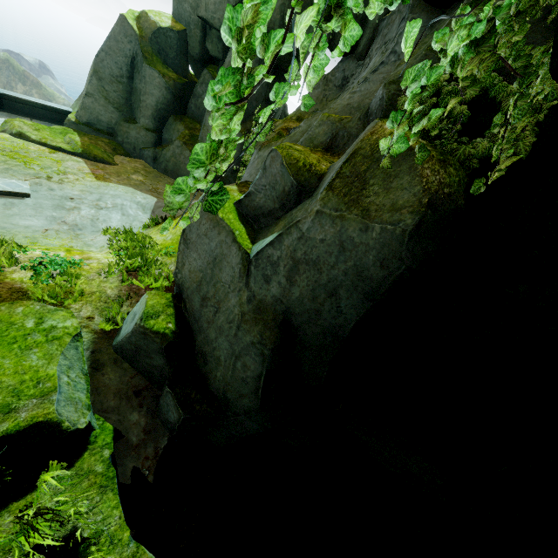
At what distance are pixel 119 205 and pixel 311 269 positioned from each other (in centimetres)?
910

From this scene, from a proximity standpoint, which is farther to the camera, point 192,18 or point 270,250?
point 192,18

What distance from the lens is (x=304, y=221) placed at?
3236 mm

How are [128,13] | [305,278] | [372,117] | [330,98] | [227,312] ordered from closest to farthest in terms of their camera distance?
[305,278] < [227,312] < [372,117] < [330,98] < [128,13]

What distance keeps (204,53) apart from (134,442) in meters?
17.3

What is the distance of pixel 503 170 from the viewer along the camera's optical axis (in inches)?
111

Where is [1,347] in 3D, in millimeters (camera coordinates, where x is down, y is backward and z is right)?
(864, -3523, -3507)

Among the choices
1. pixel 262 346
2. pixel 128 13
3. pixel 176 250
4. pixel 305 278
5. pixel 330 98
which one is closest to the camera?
pixel 305 278

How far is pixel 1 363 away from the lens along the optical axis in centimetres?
334

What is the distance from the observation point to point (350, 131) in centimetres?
473

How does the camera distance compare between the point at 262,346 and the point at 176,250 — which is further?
the point at 176,250

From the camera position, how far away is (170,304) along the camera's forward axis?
14.2 ft

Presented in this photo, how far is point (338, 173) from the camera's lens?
10.3ft

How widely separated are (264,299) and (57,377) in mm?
2822

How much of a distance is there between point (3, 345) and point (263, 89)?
13.8 metres

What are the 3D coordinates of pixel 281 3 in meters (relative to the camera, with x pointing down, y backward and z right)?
(-10.53, -10.68, 0.08)

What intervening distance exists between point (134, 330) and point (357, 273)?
3.20 metres

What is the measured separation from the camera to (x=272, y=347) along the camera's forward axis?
11.9 feet

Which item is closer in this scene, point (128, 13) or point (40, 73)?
point (128, 13)

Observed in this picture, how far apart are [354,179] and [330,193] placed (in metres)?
0.32

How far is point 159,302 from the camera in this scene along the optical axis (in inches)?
169

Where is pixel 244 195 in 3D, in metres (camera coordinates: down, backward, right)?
(-1.30, -4.34, -0.54)

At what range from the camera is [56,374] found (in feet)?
11.7
